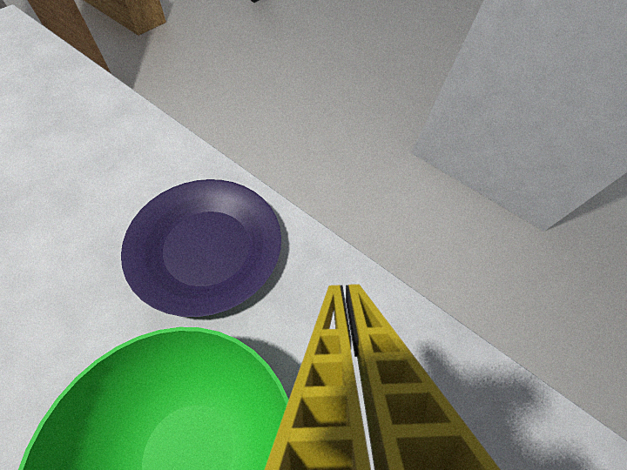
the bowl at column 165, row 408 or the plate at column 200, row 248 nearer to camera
The bowl
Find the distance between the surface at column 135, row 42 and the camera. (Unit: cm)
About 192.5 cm
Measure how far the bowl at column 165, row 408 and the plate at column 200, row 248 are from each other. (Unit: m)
About 0.157 m
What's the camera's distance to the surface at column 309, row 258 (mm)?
About 370 mm
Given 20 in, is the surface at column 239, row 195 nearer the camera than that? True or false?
True
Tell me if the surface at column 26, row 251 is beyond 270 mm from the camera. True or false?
True
